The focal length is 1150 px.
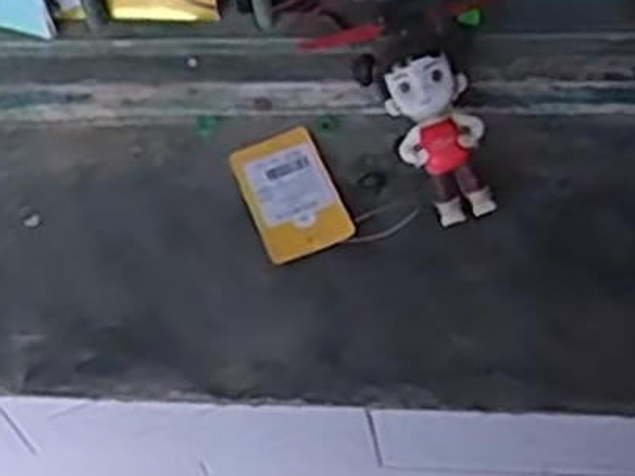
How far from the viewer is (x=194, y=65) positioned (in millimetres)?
650

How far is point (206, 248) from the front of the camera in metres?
0.616

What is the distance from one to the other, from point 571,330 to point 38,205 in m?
0.298

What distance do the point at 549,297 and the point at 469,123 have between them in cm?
9.8

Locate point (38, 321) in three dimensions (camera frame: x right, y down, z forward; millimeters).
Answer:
(-145, 43, 605)

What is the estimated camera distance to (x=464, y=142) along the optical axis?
0.590m

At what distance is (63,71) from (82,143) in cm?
4.3

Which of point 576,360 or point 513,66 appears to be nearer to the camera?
point 576,360

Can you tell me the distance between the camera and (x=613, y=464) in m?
0.582

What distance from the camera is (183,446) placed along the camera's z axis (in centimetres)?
61.7

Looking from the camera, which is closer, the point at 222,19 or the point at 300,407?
the point at 300,407

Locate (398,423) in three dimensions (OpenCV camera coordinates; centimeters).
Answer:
(3.9, 9.0, 56.3)

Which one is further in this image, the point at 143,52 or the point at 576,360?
the point at 143,52

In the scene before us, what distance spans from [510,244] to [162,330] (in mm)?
183

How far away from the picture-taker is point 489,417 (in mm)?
546

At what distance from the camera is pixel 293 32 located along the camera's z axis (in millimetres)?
643

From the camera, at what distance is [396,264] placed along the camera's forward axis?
59.5 cm

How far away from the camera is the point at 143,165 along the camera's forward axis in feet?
2.136

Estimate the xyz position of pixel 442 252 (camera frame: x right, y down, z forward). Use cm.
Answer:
(6.4, 0.7, 59.3)

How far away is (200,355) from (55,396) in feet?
0.247

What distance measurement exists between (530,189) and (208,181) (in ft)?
0.578
